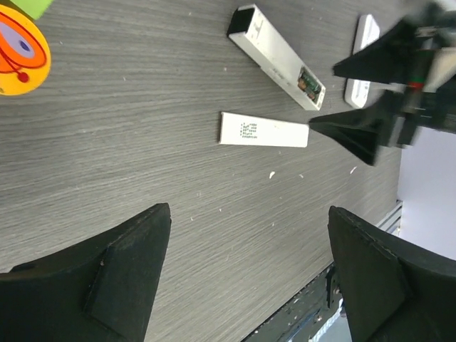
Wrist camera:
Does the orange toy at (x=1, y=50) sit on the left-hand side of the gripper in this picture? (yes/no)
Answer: Yes.
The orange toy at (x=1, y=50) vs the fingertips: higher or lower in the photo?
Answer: Higher.
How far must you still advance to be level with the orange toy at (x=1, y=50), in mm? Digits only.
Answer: 46
